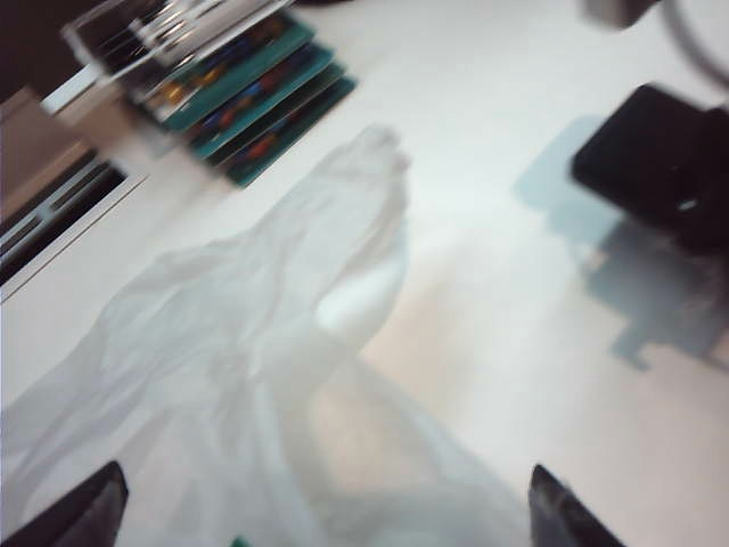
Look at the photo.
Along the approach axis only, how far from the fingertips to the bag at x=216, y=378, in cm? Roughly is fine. Roughly 6 centimeters.
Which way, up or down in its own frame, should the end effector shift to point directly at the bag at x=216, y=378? Down.
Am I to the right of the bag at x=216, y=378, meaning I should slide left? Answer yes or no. yes
